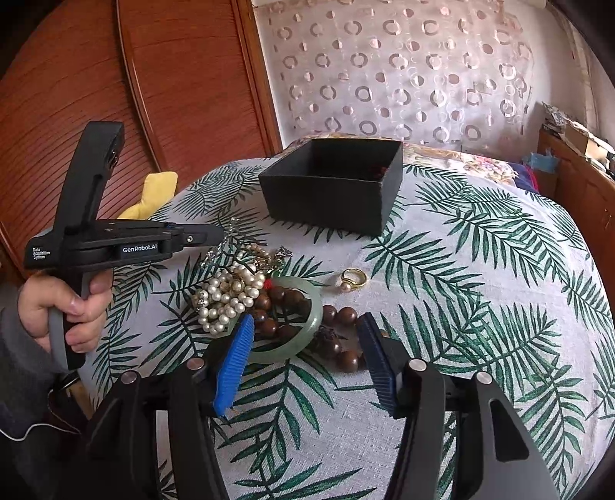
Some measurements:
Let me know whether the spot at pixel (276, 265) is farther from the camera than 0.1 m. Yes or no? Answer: yes
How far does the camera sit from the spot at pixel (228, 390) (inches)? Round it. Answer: 3 in
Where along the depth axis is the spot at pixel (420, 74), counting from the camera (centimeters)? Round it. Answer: 127 cm
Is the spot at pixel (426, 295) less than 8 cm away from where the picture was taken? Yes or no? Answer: no
